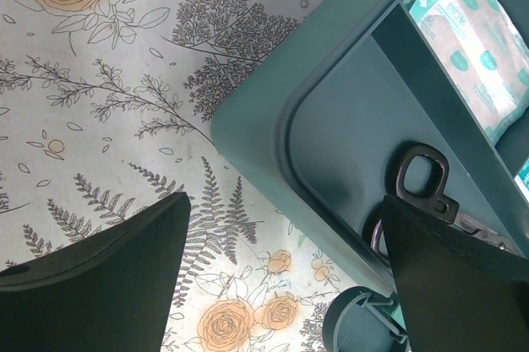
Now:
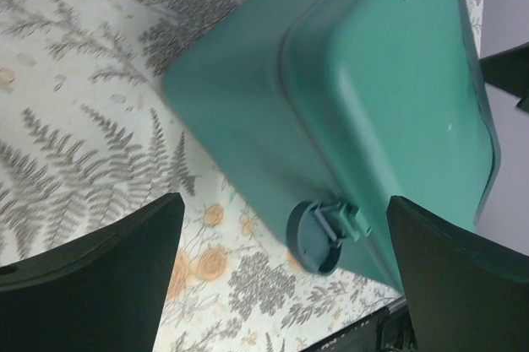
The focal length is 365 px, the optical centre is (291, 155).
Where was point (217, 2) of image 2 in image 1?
[273, 27]
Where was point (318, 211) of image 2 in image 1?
[367, 304]
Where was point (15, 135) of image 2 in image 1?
[70, 200]
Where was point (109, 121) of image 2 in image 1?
[158, 176]
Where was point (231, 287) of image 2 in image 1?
[304, 336]
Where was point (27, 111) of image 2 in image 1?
[79, 176]
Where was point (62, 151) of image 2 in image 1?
[114, 210]
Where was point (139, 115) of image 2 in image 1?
[189, 165]
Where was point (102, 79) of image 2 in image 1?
[148, 134]
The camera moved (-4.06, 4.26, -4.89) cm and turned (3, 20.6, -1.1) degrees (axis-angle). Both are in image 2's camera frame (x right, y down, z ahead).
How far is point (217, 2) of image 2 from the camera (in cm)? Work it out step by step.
In image 1: (273, 27)
Lens distortion: small
Without the rotation = (273, 27) rotated by (-3, -20.6, 1.1) degrees = (137, 37)
Parallax in x = 137 - 217 = -80 px
Pixels from centre = 137 - 291 = -154 px
Depth = (focal length * move right - pixels from centre * move ahead) / parallax = (365 * (-4.06) - (-154) * (-4.89)) / (-80) = (-1481.9 - 753.06) / (-80) = -2234.96 / (-80) = 27.9 cm
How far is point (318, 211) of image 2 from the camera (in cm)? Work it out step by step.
In image 1: (367, 304)
Lens distortion: small
Without the rotation = (367, 304) rotated by (-3, -20.6, 1.1) degrees = (231, 326)
Parallax in y = 326 - 211 = 115 px
Pixels from centre = 326 - 155 = 171 px
Depth = (focal length * move down - pixels from centre * move ahead) / parallax = (365 * 4.26 - 171 * (-4.89)) / 115 = (1554.9 - (-836.19)) / 115 = 2391.09 / 115 = 20.8 cm
